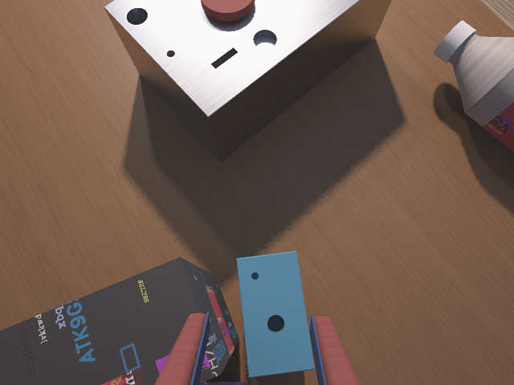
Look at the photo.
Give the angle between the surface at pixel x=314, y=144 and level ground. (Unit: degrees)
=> 0°.
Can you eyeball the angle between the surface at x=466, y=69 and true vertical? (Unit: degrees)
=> 13°.
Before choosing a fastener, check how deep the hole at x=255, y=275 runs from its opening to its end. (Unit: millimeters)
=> 4 millimeters.
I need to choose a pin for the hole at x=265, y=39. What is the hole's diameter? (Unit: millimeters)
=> 16 millimeters.
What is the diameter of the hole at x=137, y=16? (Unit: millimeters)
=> 15 millimeters.
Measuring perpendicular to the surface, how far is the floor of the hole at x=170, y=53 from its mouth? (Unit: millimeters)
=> 4 millimeters.
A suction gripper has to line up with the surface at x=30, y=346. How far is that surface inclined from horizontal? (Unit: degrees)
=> 0°.
